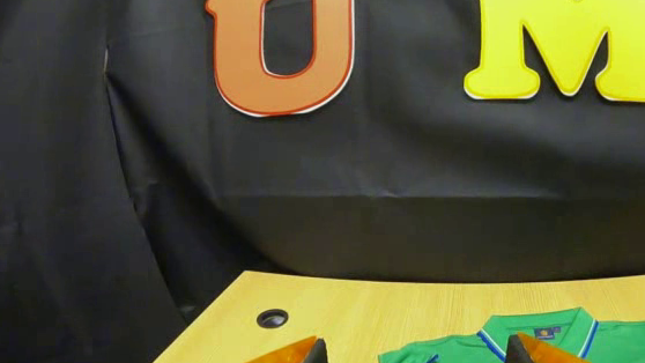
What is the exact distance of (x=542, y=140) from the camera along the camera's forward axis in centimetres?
46.3

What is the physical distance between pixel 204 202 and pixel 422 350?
0.514 metres

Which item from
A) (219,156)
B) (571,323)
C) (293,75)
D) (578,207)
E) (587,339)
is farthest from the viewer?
(219,156)

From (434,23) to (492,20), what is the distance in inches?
3.44

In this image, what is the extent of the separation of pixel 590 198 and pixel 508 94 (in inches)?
8.85

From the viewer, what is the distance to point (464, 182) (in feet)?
1.727

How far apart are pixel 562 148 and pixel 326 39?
1.350 feet

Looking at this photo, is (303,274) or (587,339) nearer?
(587,339)

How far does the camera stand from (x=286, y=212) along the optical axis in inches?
26.22

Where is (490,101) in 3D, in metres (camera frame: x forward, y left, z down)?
(0.481, -0.236, -0.136)

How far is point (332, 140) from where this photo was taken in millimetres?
593

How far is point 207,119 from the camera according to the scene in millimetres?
677

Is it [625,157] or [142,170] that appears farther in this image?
[142,170]

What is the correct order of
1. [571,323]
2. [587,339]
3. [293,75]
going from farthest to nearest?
[293,75], [571,323], [587,339]

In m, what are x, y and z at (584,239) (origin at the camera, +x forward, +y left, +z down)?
(0.474, -0.412, 0.106)

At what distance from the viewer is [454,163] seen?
52.5 cm

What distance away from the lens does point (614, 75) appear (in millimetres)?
393

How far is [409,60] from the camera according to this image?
20.20 inches

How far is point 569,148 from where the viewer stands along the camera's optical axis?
1.469 ft

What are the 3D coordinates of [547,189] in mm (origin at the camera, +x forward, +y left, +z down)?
(476, -332, 10)

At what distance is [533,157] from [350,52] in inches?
13.14

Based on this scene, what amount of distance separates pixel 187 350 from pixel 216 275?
0.301m

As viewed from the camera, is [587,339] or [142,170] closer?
[587,339]
